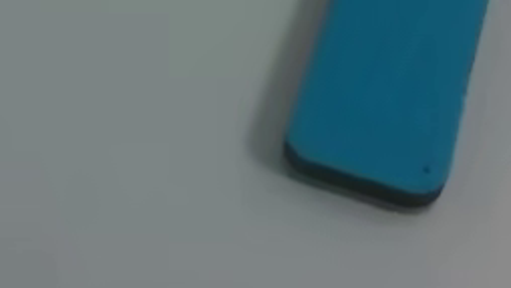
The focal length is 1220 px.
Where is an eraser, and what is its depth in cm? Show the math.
Location: (373, 131)
Edge pixels: (324, 20), (471, 67)
Apparent size = √((471 − 324)² + (67 − 20)²) = 154 px
True size ≈ 4.9 cm
Distance = focal length × true size ÷ apparent size = 1220 × 4.9 ÷ 154 = 38.8 cm
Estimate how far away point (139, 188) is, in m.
0.387
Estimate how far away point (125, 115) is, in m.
0.398
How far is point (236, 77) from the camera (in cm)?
40.6
